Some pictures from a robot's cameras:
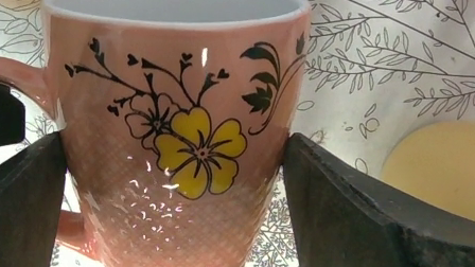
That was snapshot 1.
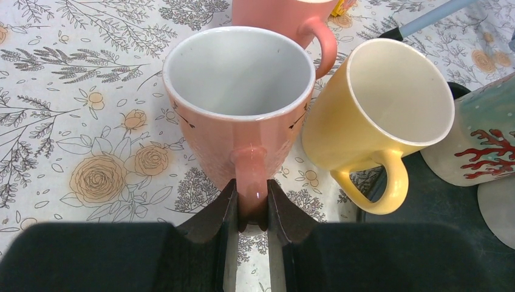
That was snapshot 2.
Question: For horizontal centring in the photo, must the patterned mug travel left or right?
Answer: left

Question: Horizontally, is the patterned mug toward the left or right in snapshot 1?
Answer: left

